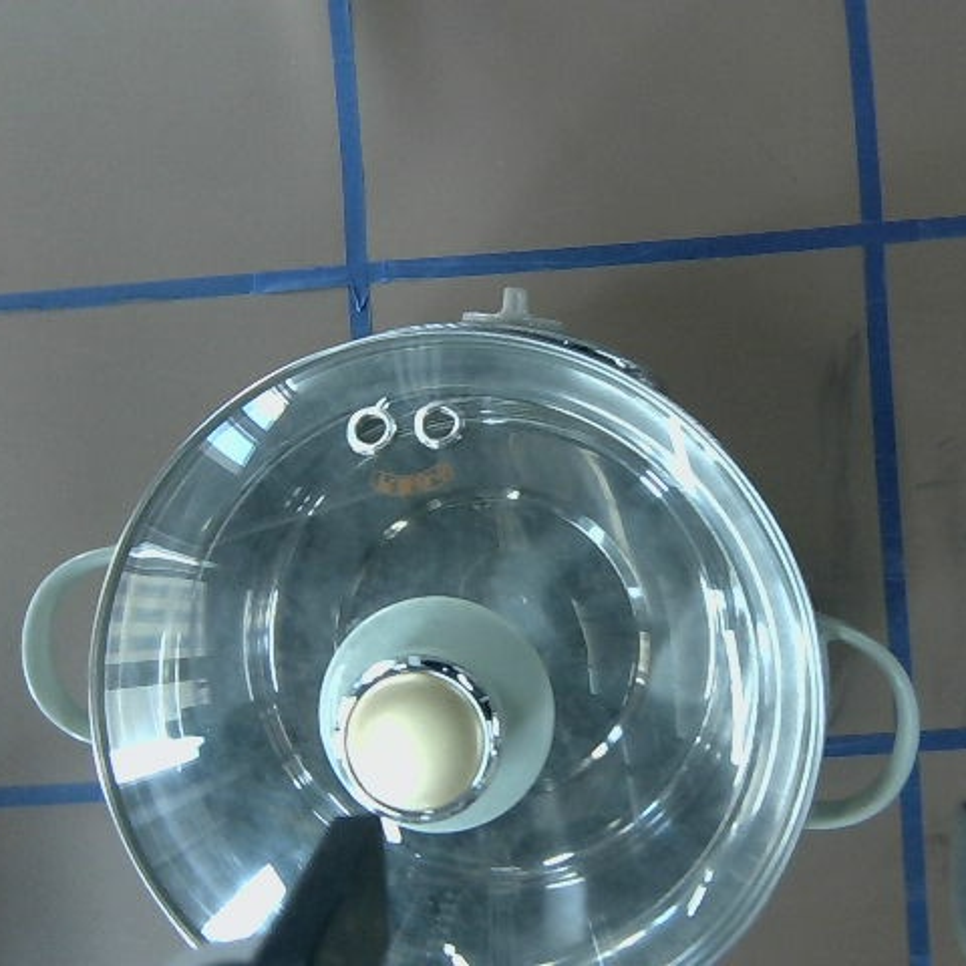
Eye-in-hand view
Q1. Sideways and up-down adjustment to point the claw at the lid @ (393, 622)? Round it. Tell me briefly.
A1. Roughly 7 centimetres to the left and 1 centimetre up.

Q2. If I'm looking through this camera, how far away is the lid @ (393, 622)? Round it. Tell me briefly.
A2. Close to 27 centimetres.

